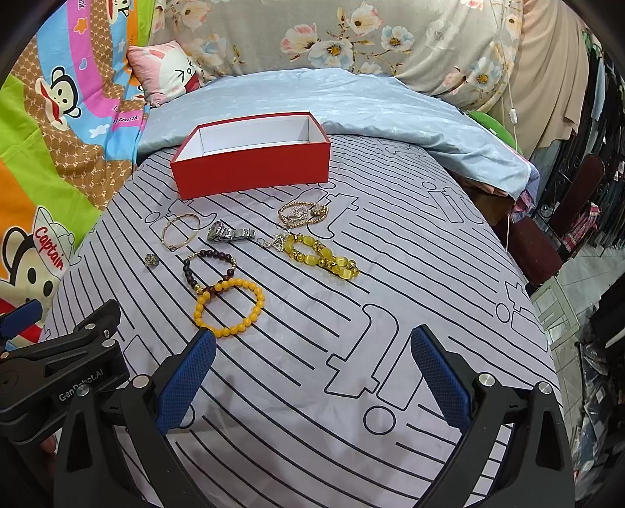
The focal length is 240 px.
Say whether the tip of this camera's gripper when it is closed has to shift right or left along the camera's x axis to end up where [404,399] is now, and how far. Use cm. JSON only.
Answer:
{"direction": "right", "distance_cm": 7.2}

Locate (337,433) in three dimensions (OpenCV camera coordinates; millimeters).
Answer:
(18, 127, 148)

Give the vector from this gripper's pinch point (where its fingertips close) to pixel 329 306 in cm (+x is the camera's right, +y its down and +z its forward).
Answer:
(1.3, 0.3, 9.0)

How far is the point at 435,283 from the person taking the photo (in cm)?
23.9

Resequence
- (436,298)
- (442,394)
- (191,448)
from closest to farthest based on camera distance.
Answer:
(442,394) < (191,448) < (436,298)

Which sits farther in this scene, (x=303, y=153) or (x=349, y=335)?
(x=303, y=153)

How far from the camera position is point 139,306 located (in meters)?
0.21

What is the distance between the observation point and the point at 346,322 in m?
0.21

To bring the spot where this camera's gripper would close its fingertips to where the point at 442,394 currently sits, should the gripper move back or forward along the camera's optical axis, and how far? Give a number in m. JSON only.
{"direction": "back", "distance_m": 0.055}

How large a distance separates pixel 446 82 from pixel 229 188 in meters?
1.26

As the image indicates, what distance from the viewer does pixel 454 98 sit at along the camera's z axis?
0.89 m

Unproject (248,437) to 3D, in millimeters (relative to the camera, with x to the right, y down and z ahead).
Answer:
(-49, 131, 142)

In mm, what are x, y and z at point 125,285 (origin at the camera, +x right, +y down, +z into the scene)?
(-223, 26, 223)

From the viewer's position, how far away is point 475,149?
486mm

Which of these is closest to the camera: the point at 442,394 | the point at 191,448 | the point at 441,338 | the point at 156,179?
the point at 442,394

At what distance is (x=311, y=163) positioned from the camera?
31.9 cm

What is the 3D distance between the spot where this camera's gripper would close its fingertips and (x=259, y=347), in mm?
86

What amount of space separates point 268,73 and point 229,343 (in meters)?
1.22

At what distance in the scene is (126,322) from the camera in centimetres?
19.4

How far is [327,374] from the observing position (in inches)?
7.07

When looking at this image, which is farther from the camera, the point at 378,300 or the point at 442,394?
the point at 378,300

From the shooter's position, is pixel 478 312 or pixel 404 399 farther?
pixel 478 312

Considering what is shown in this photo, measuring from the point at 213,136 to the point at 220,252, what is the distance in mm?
306

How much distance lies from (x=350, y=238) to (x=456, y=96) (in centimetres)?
125.2

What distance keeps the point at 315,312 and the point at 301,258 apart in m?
0.06

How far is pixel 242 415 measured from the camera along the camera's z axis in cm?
15.3

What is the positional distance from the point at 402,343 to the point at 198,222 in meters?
0.28
